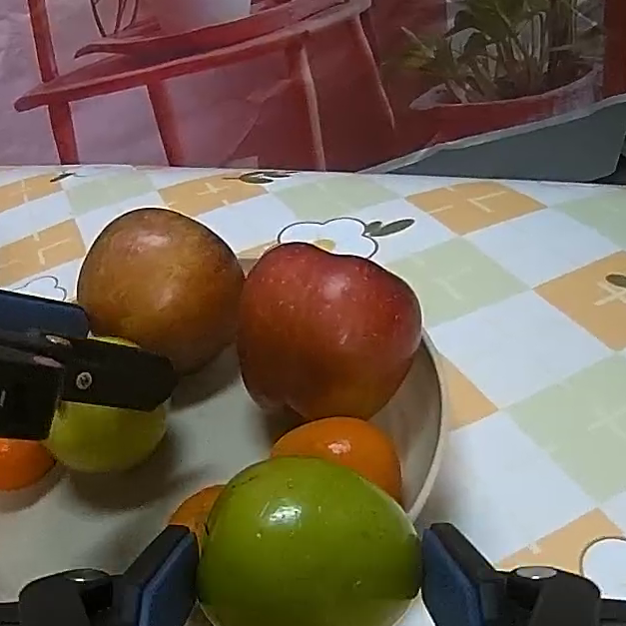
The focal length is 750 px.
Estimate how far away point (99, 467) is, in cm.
24.3
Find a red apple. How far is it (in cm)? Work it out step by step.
Position in the image: (328, 327)
Edges: (238, 313), (413, 359)
Size in the image = sqrt((413 - 238)^2 + (359 - 313)^2) = 181 px
Real size: about 5.8 cm
Distance from the camera = focal length * real size / size in the image = 750 * 5.8 / 181 = 24.0 cm
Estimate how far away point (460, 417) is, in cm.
26.2
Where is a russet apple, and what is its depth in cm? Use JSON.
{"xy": [160, 303], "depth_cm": 26.6}
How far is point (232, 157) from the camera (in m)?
0.944
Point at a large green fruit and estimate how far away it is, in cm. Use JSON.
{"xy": [310, 557], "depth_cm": 12.6}
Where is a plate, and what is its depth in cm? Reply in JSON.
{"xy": [434, 412], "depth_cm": 23.0}
